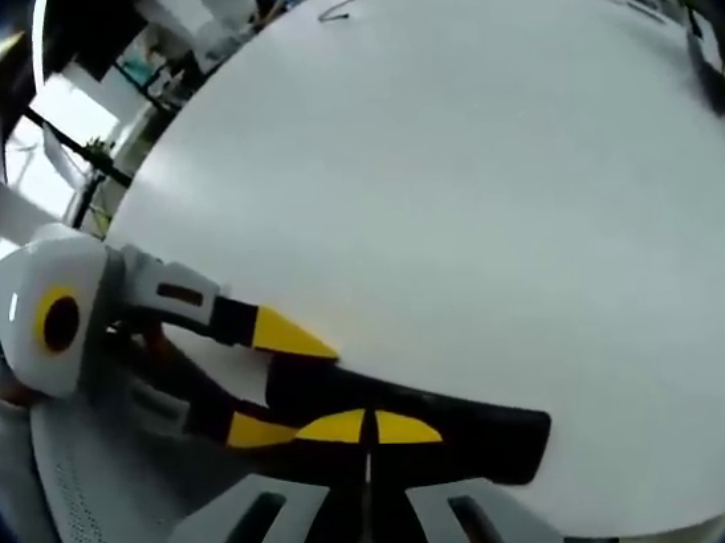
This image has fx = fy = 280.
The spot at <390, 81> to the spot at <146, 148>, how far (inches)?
83.5 in
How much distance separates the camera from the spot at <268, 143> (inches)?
10.6 in
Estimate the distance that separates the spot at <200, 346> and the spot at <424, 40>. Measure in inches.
16.2 in
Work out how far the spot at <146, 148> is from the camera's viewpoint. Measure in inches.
56.8 in
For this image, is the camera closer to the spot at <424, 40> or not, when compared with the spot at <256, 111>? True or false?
True
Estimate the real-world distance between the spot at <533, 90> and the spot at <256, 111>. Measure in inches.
13.2 in
